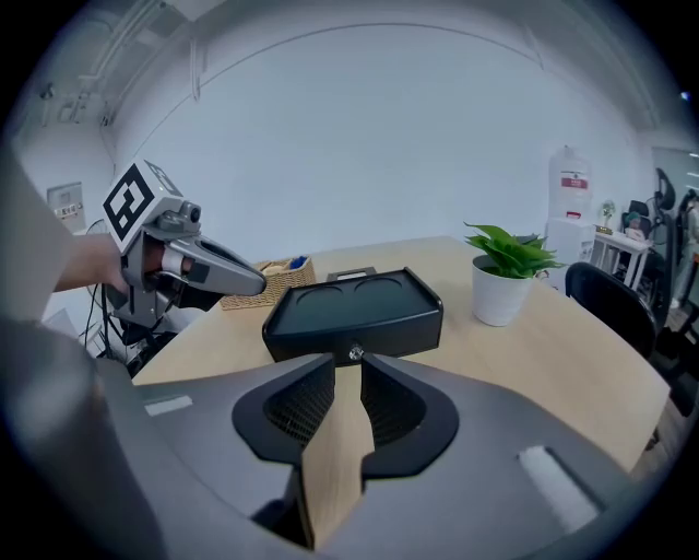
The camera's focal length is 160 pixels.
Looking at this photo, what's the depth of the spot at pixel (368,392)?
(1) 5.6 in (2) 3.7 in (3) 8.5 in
2

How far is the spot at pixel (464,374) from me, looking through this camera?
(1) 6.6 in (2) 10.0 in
1

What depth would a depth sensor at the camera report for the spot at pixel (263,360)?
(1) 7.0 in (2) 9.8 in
2

